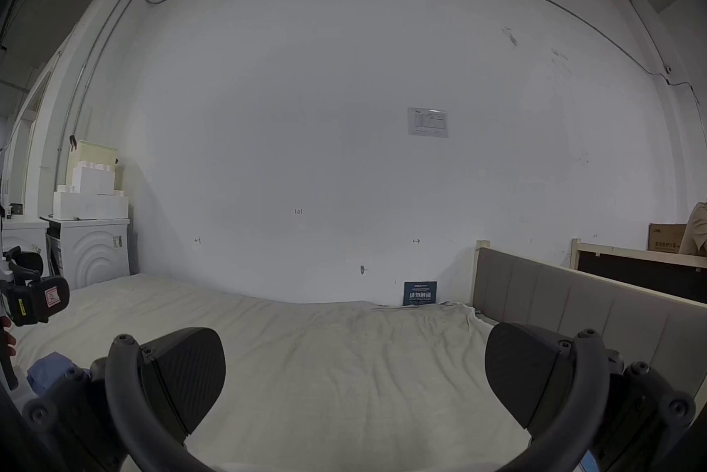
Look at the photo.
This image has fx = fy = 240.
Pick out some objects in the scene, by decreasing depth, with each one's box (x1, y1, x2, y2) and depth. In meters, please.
white paper notice: [408, 108, 448, 137]; 1.208 m
dark blue sign: [403, 281, 437, 306]; 1.184 m

